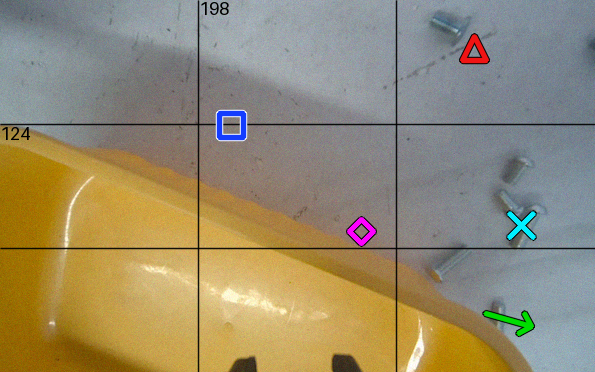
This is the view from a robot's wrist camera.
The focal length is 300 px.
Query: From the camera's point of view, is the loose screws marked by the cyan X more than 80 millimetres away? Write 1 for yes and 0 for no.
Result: 1
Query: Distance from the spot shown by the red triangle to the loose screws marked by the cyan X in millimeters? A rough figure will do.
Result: 86 millimetres.
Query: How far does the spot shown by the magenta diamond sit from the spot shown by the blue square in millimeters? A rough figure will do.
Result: 87 millimetres.
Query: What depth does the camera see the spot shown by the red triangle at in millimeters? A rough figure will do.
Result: 146 millimetres.
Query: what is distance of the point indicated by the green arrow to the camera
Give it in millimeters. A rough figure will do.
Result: 162 millimetres.
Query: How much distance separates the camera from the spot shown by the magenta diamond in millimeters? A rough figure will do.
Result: 161 millimetres.
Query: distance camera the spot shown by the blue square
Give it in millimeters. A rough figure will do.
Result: 157 millimetres.
